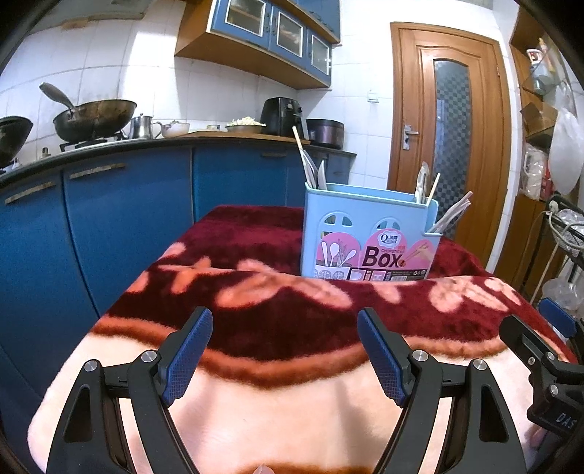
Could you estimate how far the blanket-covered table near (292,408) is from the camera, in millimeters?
Approximately 117 mm
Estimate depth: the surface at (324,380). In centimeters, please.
Approximately 13.9 cm
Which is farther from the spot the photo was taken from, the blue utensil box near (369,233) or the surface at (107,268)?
The surface at (107,268)
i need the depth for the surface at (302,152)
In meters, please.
Approximately 0.276 m
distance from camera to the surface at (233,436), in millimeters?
Approximately 95 mm
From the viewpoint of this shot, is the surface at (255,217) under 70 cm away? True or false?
True
